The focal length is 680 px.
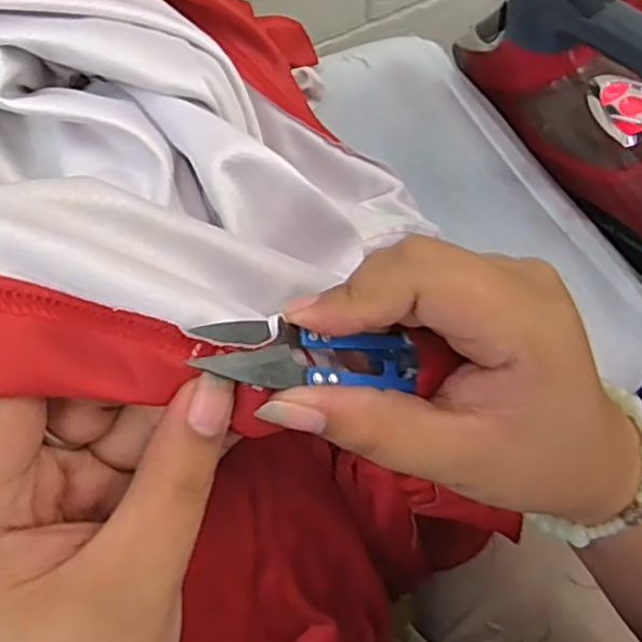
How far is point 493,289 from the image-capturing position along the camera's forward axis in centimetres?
18.9

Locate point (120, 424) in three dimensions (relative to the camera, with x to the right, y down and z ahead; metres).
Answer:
(-0.060, 0.030, 0.205)

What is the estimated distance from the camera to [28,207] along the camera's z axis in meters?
0.16

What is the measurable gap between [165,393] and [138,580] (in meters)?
0.05

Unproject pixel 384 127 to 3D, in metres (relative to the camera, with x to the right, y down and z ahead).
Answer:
(0.048, -0.146, 0.499)

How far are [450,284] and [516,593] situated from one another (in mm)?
437

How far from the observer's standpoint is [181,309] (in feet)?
0.59

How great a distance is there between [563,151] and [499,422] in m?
0.35

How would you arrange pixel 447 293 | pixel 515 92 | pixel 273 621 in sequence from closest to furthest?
pixel 447 293 → pixel 273 621 → pixel 515 92

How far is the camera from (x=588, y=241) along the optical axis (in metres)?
0.45

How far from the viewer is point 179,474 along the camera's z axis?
7.25 inches

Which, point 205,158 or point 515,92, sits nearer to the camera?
point 205,158

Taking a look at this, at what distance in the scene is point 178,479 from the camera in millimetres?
184

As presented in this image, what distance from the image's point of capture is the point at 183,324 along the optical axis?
0.590ft

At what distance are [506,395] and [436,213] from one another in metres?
0.27

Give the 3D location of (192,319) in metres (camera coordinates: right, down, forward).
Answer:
(-0.035, -0.001, 0.182)

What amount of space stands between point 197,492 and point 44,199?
0.09 m

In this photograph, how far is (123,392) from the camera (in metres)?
0.18

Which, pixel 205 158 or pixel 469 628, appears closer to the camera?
pixel 205 158

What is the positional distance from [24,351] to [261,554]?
181 mm

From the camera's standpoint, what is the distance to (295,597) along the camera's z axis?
13.01 inches

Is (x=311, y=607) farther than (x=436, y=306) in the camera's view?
Yes

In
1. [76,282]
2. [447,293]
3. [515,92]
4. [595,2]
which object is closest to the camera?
[76,282]
